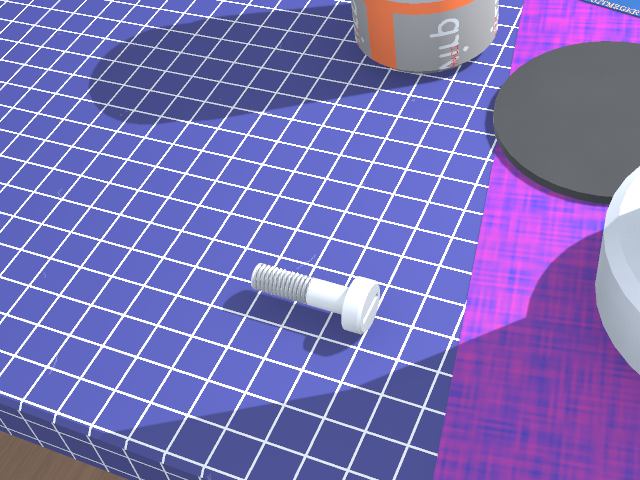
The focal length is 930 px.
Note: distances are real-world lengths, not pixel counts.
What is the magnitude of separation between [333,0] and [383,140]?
106mm

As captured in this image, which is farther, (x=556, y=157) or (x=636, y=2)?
(x=636, y=2)

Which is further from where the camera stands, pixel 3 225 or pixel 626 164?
pixel 3 225

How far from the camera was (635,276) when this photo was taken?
11.03 inches

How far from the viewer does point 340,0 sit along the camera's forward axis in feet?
1.49

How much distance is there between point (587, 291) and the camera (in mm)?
322

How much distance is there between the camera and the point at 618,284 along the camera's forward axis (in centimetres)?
28.4

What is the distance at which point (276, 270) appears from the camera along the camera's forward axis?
32.8 centimetres

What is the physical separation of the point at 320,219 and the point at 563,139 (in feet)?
0.33

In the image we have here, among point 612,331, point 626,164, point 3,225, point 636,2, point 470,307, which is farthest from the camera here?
point 636,2

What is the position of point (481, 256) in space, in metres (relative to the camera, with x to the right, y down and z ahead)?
(0.058, 0.006, 0.338)

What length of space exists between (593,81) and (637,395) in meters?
0.15

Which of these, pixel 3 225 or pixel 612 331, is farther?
pixel 3 225

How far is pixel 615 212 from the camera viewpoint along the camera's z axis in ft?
0.98

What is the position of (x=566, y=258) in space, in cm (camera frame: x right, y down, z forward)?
(8.8, 0.7, 33.2)

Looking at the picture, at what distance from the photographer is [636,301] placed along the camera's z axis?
27.8cm

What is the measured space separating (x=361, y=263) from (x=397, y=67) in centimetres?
10.6

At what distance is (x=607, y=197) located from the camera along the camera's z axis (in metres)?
0.34

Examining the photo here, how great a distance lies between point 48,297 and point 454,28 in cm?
19.5

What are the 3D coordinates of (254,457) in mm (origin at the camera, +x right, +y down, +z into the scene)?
(-21, 69, 295)

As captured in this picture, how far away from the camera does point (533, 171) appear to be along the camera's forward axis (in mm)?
357

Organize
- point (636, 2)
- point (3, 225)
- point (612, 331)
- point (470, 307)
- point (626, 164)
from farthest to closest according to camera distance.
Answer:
point (636, 2)
point (3, 225)
point (626, 164)
point (470, 307)
point (612, 331)

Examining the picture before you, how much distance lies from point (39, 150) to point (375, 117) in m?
0.15
